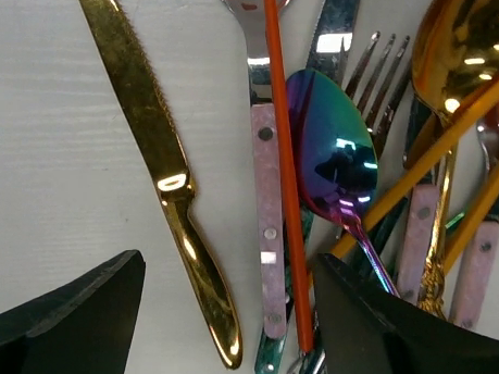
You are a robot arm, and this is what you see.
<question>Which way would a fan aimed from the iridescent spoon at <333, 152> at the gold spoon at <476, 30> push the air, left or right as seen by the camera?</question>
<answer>Right.</answer>
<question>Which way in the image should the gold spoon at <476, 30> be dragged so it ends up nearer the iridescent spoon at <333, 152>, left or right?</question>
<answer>Left.</answer>
